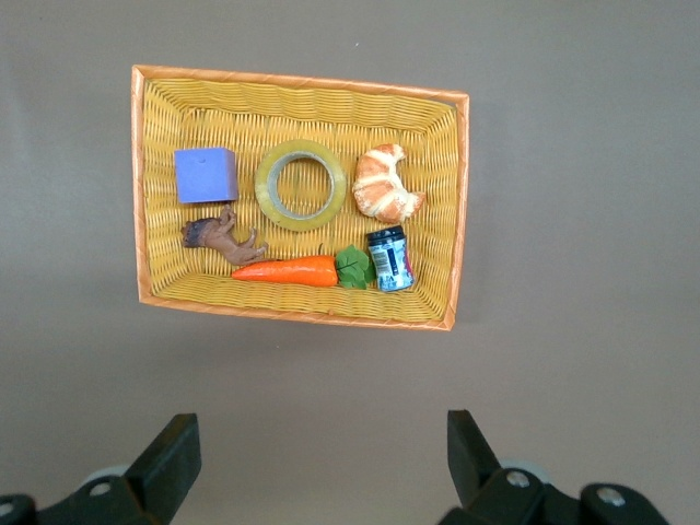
If this picture were rotated 180 degrees, would the small jar at <387, 243> end up to the right or left of the purple block at <205, 170>? -> left
Is a rightward move in the image the correct choice for getting from the purple block at <205, 170> to the croissant at <383, 197>? -> yes
